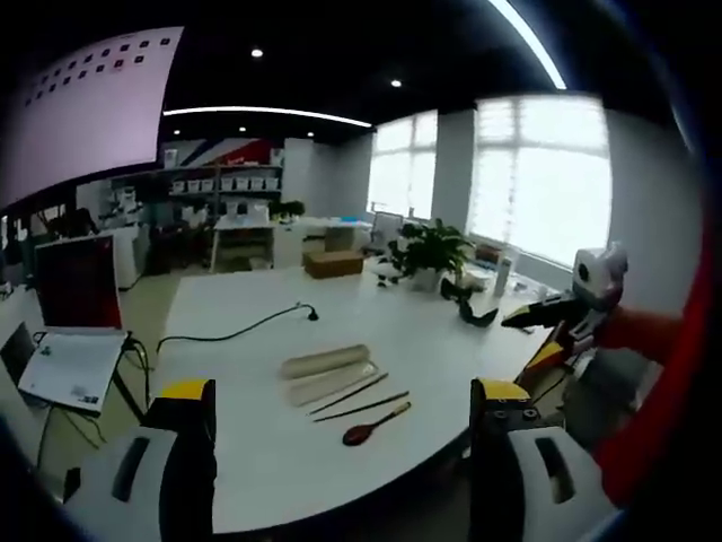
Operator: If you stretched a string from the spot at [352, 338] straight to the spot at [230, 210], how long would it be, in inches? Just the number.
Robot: 222.8
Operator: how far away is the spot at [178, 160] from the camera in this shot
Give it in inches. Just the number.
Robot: 172.9
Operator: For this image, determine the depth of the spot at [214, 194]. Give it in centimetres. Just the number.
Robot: 496.1
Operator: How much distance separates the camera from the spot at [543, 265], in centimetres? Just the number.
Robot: 196.9
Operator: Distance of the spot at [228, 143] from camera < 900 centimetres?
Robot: Yes.
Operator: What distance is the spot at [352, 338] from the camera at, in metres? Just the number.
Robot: 0.740
